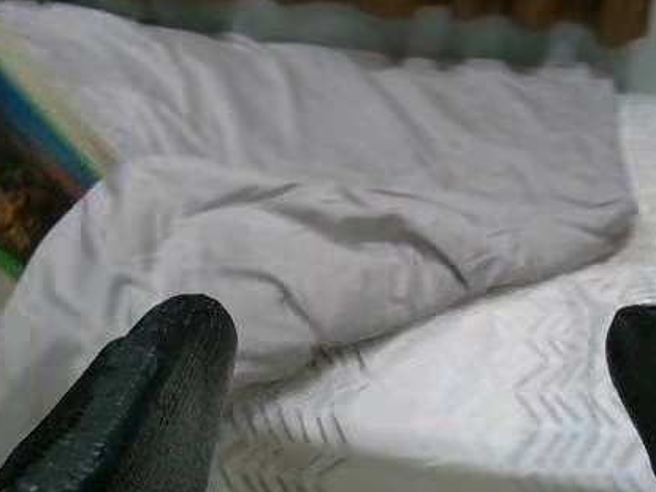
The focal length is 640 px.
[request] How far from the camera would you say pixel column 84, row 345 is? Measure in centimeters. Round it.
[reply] About 51 cm from the camera.
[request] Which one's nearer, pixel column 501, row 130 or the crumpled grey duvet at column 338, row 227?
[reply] It looks like the crumpled grey duvet at column 338, row 227 is nearer.
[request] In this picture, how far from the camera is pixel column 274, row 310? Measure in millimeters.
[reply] Maybe 513 mm.
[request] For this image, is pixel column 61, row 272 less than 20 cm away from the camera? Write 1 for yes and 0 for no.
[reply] 0
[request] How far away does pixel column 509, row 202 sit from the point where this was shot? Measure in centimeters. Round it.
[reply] I'd estimate 77 cm.
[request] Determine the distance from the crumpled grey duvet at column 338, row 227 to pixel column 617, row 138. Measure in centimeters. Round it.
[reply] About 56 cm.
